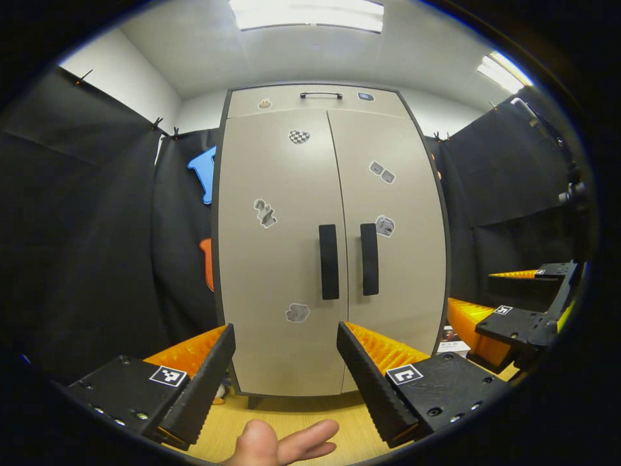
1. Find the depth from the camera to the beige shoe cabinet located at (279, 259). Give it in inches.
13.7
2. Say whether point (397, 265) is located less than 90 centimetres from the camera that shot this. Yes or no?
yes
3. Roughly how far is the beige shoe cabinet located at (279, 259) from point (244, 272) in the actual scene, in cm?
6.9
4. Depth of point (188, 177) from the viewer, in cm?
84.6
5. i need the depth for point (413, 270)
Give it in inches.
14.2
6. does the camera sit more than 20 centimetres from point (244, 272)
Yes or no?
yes
